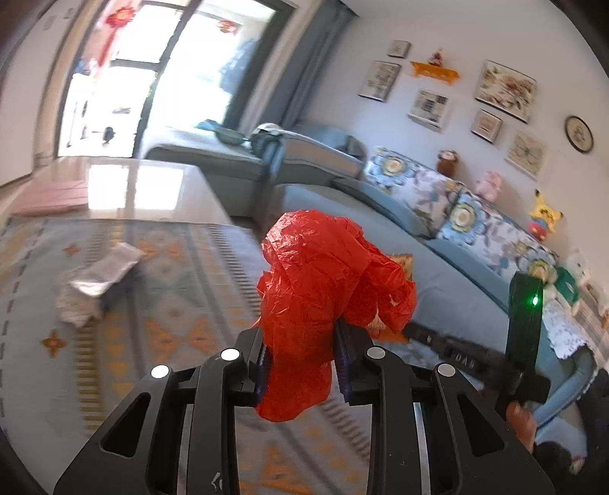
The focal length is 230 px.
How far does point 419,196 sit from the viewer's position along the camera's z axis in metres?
1.247

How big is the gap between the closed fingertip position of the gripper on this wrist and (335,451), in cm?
21.8

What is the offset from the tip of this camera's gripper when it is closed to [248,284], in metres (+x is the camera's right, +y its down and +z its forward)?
(-0.103, 0.025, 0.289)

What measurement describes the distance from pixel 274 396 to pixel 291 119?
2676mm

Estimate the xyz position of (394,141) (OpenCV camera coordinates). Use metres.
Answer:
(0.730, -0.900, 1.660)

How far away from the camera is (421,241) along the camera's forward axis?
106.8 centimetres

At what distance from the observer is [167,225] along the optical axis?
1.528 feet

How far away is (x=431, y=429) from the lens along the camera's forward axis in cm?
4.9

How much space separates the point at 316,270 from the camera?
99 millimetres

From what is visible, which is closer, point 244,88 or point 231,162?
point 231,162

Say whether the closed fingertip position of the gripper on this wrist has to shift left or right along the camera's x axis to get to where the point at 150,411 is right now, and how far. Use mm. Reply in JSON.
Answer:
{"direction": "left", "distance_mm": 43}

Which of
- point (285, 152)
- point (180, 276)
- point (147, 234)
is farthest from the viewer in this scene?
point (285, 152)

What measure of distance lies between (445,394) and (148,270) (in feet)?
1.364

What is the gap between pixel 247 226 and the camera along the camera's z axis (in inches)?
56.86

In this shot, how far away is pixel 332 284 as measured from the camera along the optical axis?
98 millimetres

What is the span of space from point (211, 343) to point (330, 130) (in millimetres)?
2167

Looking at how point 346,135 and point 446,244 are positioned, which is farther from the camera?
point 346,135

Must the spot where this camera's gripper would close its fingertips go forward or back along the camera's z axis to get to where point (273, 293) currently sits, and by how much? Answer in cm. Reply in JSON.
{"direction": "back", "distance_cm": 3.3}

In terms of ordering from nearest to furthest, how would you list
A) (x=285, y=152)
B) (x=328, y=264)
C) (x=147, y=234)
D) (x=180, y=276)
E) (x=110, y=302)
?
(x=328, y=264), (x=110, y=302), (x=180, y=276), (x=147, y=234), (x=285, y=152)

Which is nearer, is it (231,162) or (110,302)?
(110,302)

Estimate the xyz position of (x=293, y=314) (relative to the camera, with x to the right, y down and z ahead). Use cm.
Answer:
(-0.4, 2.5, 9.2)

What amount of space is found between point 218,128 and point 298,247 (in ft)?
5.639

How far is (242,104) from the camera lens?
207.9 centimetres

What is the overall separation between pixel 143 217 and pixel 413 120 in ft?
6.247

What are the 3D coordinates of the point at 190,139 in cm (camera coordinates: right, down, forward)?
(-68.1, -67.2, 117.2)

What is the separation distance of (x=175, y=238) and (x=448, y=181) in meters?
1.413

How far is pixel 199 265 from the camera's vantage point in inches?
15.93
